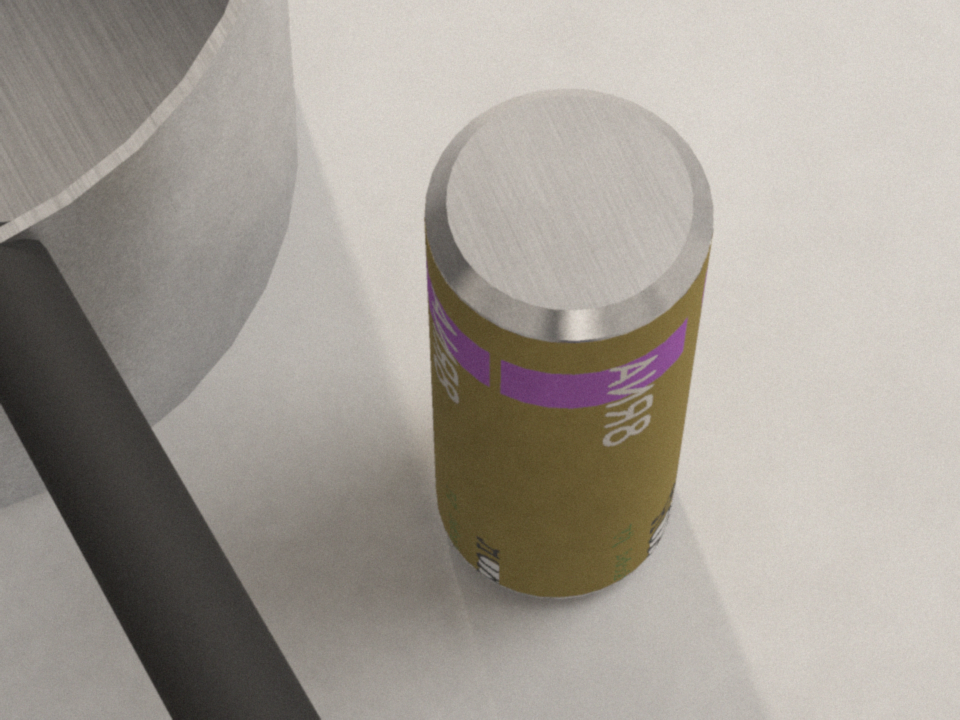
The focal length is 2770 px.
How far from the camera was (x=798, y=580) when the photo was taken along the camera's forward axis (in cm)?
61.5

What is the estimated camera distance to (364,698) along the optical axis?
23.76 inches

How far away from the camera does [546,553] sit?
1.922ft

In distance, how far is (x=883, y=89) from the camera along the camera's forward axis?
672 millimetres

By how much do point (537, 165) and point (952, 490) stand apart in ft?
0.540

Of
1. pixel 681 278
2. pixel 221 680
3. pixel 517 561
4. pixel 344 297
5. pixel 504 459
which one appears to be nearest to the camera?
pixel 221 680

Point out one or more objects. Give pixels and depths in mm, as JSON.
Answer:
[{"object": "can", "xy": [562, 335], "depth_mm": 496}]

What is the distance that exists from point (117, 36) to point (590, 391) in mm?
210

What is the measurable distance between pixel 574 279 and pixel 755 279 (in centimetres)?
15.9

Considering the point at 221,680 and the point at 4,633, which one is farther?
the point at 4,633

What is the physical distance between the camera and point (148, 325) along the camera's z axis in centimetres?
59.2

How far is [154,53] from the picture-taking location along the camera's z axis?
2.206 ft

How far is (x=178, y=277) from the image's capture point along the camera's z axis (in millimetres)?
588

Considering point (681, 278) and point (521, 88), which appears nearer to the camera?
point (681, 278)

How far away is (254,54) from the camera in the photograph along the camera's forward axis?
1.865ft

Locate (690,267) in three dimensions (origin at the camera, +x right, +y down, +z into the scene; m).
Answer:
(0.038, -0.017, 0.501)

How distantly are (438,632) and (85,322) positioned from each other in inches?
5.17

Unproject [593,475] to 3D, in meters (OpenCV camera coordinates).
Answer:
(0.023, 0.023, 0.551)
